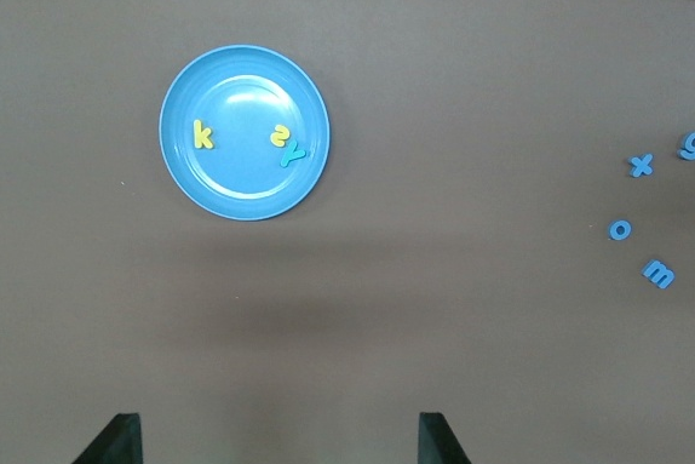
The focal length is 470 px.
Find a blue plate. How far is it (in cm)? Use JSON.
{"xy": [243, 119], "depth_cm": 55.4}
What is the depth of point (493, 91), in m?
0.546
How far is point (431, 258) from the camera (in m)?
0.596
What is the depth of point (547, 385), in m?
0.637
